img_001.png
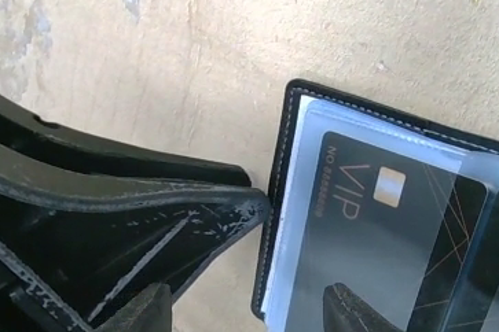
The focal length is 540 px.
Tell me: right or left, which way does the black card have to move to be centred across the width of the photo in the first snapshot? left
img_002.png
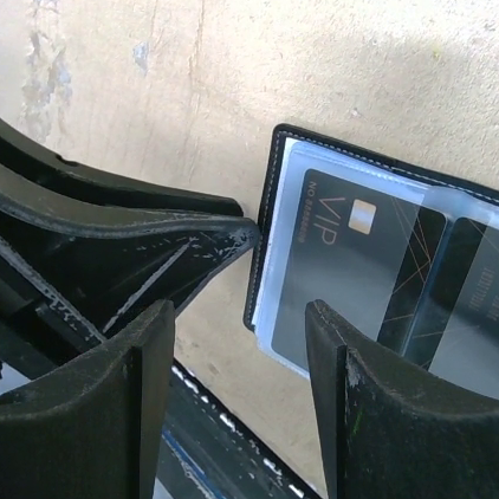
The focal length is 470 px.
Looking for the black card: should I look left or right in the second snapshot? right
